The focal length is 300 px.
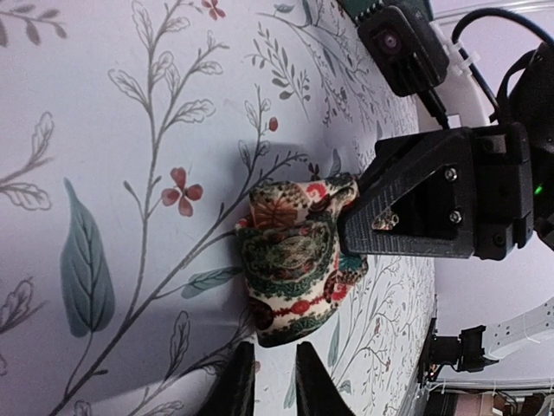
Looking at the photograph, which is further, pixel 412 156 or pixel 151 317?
pixel 412 156

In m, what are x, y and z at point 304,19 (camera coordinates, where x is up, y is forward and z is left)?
(0.119, 0.165, -0.019)

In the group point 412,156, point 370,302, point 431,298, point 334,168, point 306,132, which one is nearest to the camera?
point 412,156

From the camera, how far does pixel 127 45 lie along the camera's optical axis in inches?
2.70

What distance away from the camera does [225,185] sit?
0.097 metres

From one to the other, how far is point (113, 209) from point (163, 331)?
0.035 meters

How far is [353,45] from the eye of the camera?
0.249 meters

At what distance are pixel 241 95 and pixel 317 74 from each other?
3.18 inches

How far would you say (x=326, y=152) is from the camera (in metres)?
0.166

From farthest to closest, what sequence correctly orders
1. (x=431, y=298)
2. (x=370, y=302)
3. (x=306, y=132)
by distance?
(x=431, y=298), (x=370, y=302), (x=306, y=132)

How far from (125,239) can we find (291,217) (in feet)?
0.167

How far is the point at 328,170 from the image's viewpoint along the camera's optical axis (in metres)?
0.165

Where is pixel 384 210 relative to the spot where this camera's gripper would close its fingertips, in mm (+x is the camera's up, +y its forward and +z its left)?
(49, 24, -46)

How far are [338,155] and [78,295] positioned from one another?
0.160 metres

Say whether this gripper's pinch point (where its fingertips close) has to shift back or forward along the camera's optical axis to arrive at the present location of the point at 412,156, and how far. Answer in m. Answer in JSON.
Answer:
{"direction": "forward", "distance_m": 0.030}

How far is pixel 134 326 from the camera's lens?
65mm

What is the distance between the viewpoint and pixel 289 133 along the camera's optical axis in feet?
0.441

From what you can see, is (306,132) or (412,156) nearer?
(412,156)

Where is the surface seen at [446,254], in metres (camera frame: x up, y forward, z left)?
(-0.025, 0.126, -0.084)

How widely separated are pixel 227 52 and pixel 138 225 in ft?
0.242

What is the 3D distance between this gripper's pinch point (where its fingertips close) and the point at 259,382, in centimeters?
2.0

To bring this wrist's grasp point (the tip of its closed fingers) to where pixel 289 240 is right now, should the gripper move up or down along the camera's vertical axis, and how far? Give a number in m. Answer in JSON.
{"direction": "up", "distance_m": 0.041}

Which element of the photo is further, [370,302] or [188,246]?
[370,302]

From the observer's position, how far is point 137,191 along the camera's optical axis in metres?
0.071

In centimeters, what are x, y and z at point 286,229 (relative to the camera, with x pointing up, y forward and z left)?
(-0.8, 9.0, -0.4)

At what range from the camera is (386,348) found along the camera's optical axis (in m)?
0.248
